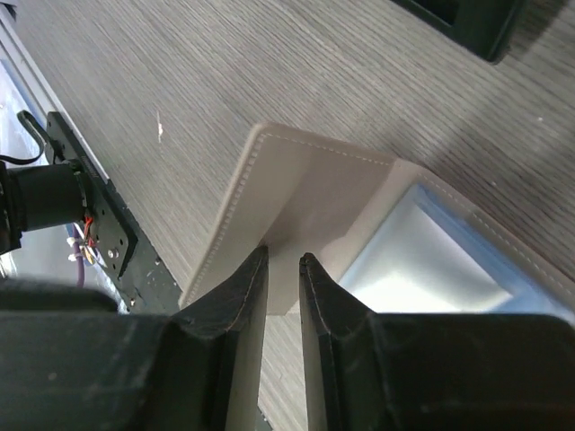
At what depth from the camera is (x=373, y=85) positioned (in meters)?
0.153

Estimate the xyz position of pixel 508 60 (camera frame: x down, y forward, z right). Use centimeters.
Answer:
(-5.3, 12.0, 7.6)

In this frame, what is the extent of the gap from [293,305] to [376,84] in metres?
0.116

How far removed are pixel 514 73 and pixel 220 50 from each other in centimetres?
15.6

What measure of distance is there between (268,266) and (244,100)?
0.343 feet

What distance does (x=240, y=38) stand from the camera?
0.645ft

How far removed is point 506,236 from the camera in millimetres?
131

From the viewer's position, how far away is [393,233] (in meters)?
0.158

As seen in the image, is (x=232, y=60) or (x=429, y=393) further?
(x=232, y=60)

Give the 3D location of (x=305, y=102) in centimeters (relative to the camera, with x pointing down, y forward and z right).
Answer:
(-5.7, 17.8, 0.8)

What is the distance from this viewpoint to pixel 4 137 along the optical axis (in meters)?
0.567

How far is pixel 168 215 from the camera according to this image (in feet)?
0.936

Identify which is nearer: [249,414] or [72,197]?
[249,414]

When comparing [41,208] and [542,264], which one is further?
[41,208]

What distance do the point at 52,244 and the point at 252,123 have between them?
46.0 cm

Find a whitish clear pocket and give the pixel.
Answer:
(430,260)

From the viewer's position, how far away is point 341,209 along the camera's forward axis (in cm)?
14.7

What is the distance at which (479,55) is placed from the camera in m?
0.099
